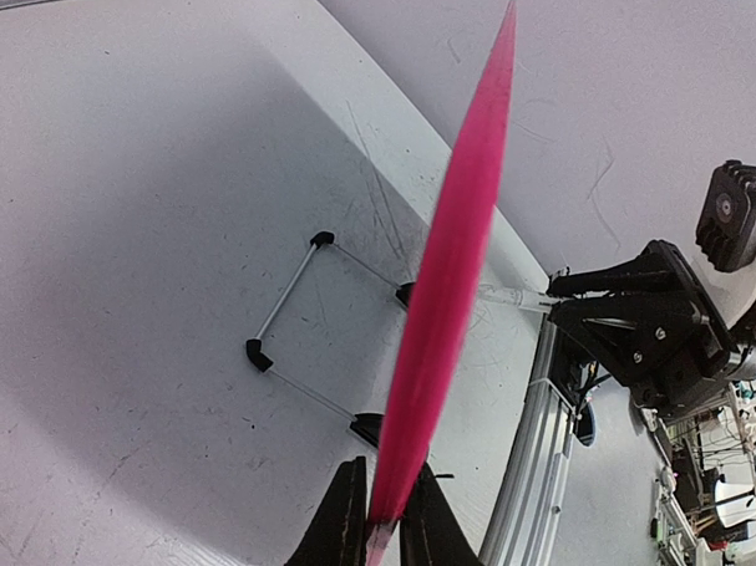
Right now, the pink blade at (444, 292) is 2.8 inches from the gripper tips.
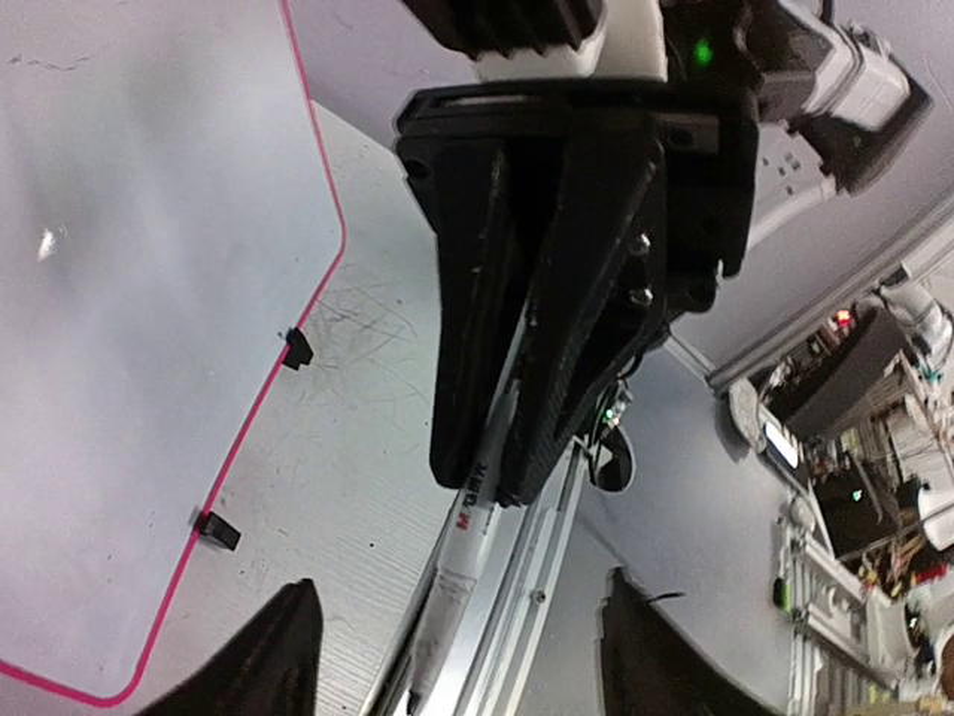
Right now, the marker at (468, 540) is 0.6 inches from the gripper tips.
